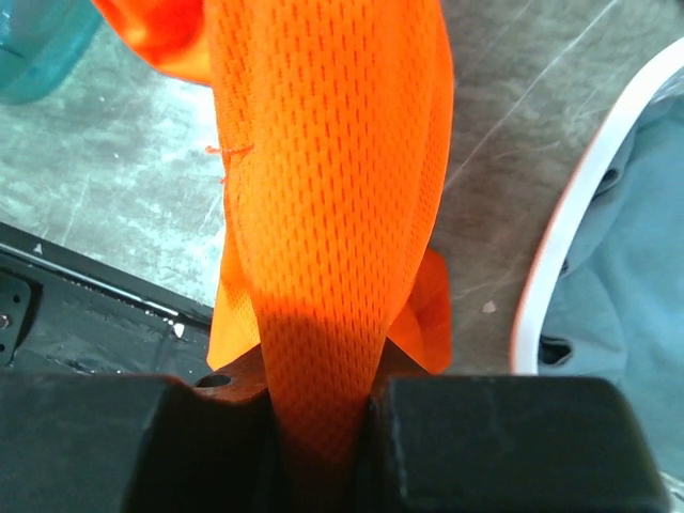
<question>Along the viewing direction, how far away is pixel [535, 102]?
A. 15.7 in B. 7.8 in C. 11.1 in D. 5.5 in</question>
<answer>C.</answer>
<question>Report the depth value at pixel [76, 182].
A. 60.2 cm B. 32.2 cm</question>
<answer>B.</answer>
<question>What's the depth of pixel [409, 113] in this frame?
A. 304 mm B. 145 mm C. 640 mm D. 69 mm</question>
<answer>D.</answer>
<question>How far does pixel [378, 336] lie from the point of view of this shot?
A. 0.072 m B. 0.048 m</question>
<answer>A.</answer>
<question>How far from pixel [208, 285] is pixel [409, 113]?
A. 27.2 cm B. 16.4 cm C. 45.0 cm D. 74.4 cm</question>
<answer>A.</answer>
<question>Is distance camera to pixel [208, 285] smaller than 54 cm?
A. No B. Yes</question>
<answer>B.</answer>
